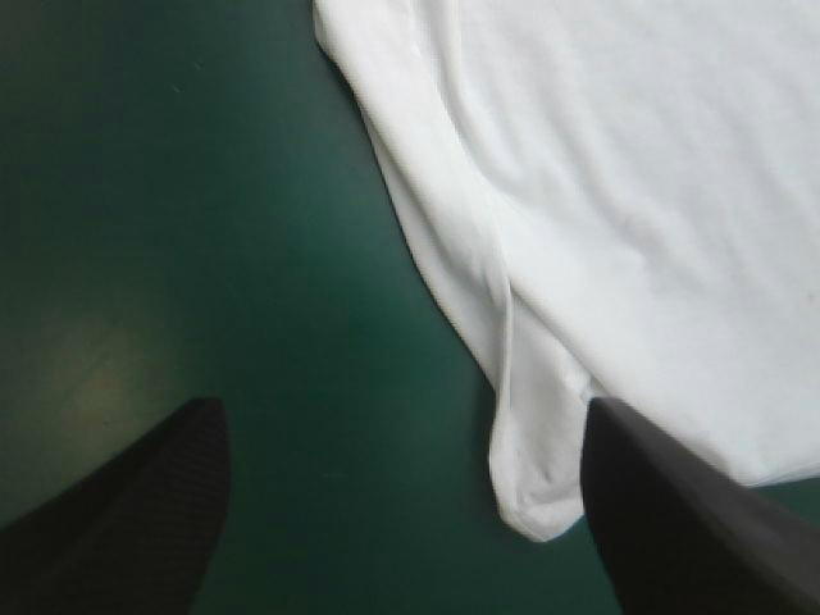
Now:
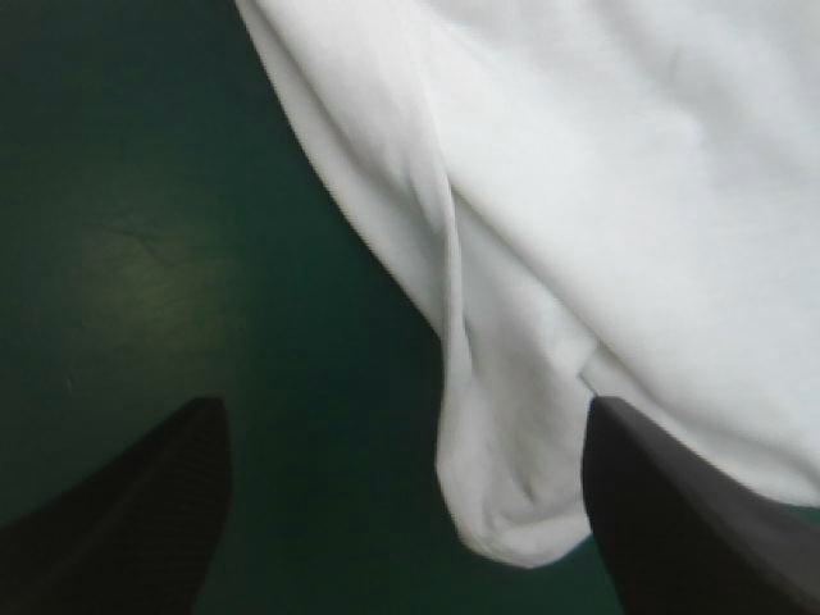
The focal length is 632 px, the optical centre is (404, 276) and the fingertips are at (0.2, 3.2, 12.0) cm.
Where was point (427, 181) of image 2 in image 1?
[496, 278]
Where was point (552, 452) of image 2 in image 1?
[563, 447]
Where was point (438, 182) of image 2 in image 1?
[503, 279]
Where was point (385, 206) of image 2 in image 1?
[463, 294]
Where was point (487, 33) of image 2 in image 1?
[523, 200]
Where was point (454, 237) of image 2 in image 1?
[508, 310]
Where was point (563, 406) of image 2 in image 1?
[571, 415]
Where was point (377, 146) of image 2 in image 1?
[467, 257]
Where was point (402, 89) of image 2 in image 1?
[484, 226]
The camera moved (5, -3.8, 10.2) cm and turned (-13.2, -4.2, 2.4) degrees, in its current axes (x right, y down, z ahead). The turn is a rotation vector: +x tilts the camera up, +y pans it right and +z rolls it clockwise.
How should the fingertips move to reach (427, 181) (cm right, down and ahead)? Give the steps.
In image 1: (496, 278)
Lens distortion: small
Corrected for the turn = (496, 278) rotated by (13.2, 4.2, -2.4) degrees = (544, 124)
Parallax in x = 544 - 427 = 117 px
Pixels from centre = 544 - 404 = 140 px
Depth = (focal length * move right - pixels from centre * move ahead) / parallax = (632 * 5 - 140 * 10.2) / 117 = (3160 - 1428) / 117 = 1732 / 117 = 14.8 cm
Right of the camera = (x - centre x) * depth / focal length = (427 - 404) * 14.8 / 632 = 0.5 cm
Down from the camera = (y - centre y) * depth / focal length = (181 - 276) * 14.8 / 632 = -2.2 cm
Offset = (right, down, depth) - fingertips = (0.5, -2.2, 14.8) - (0.2, 3.2, 12.0) = (0.3, -5.4, 2.8) cm
Would closing now pinch that exact spot? no
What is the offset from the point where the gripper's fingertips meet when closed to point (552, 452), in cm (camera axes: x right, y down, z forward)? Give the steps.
In image 1: (563, 447)
Lens distortion: small
Corrected for the turn = (563, 447) rotated by (13.2, 4.2, -2.4) degrees = (611, 292)
Parallax in y = 292 - 452 = -160 px
Pixels from centre = 292 - 276 = 16 px
Depth = (focal length * move down - pixels from centre * move ahead) / parallax = (632 * (-3.8) - 16 * 10.2) / (-160) = (-2401.6 - 163.2) / (-160) = -2564.8 / (-160) = 16.0 cm
Right of the camera = (x - centre x) * depth / focal length = (552 - 404) * 16.0 / 632 = 3.7 cm
Down from the camera = (y - centre y) * depth / focal length = (452 - 276) * 16.0 / 632 = 4.5 cm
Offset = (right, down, depth) - fingertips = (3.7, 4.5, 16.0) - (0.2, 3.2, 12.0) = (3.5, 1.3, 4.0) cm
Would closing now pinch that exact spot? no
